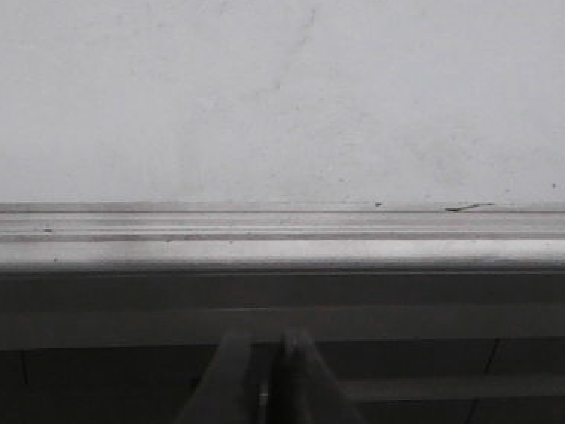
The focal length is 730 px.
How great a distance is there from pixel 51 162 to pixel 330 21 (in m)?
0.092

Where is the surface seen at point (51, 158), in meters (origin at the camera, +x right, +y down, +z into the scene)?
(-0.065, -0.015, 0.205)

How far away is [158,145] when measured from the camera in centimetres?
21.0

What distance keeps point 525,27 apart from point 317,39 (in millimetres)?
67

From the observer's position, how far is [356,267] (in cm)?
21.6

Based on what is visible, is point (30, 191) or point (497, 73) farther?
point (497, 73)

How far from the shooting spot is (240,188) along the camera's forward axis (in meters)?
0.214

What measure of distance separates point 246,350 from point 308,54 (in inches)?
5.19

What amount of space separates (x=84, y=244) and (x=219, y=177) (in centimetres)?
4.2

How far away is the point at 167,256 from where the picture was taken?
207 mm

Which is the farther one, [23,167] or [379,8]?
[379,8]

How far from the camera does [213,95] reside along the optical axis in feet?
0.700

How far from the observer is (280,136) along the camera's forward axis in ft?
0.711

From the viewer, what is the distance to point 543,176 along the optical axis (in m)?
0.231

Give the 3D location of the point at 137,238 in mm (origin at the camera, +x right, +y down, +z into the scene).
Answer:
(-41, 8, 207)

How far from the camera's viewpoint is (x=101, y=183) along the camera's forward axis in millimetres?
207

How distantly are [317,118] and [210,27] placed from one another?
42 mm

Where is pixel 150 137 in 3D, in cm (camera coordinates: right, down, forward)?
(-3.8, -2.1, 21.0)

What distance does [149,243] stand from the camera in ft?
0.680

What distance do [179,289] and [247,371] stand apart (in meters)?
0.110
